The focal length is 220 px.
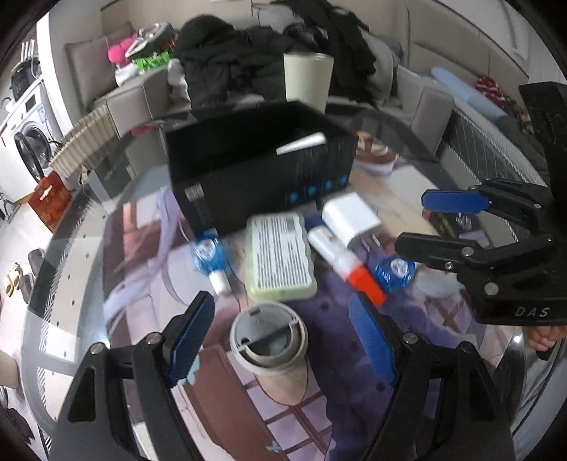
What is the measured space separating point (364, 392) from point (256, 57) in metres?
0.969

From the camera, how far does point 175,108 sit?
0.671 meters

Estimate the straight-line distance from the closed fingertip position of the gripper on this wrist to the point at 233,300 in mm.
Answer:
56

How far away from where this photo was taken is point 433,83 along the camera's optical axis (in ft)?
1.841

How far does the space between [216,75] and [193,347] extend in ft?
2.770

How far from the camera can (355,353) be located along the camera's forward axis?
14.1 cm

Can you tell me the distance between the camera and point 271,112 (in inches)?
9.48

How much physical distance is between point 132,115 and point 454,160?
1.359m

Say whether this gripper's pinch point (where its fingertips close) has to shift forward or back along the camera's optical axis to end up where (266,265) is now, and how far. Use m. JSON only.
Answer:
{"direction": "forward", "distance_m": 0.036}

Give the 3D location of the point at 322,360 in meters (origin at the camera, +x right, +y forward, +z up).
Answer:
(0.029, 0.139, -0.091)

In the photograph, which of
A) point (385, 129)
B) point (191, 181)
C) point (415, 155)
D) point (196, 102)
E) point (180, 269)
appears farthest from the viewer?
point (196, 102)

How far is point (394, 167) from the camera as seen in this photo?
280 mm

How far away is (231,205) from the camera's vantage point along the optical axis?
0.584 ft

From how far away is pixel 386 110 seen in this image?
682 millimetres

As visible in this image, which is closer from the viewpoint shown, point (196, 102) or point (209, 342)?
point (209, 342)

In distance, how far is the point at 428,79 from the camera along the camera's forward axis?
582mm

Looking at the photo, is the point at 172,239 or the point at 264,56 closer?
the point at 172,239

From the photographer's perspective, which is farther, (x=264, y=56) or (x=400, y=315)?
(x=264, y=56)

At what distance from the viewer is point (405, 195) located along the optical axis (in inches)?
9.58

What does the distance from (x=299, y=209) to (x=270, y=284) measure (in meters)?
0.096

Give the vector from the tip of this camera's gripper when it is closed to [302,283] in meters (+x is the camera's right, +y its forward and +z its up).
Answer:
(0.015, 0.027, 0.000)

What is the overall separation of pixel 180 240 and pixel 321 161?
0.510ft

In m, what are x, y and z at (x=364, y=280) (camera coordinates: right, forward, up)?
(0.064, 0.160, -0.035)

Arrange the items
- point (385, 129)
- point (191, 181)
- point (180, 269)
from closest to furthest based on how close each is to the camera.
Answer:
point (191, 181)
point (180, 269)
point (385, 129)

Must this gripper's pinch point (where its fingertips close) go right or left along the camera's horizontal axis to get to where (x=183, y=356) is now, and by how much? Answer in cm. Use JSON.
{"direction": "left", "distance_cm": 3.9}

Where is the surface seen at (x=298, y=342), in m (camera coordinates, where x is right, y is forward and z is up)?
(0.011, 0.134, -0.071)

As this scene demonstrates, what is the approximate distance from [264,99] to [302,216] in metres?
0.657
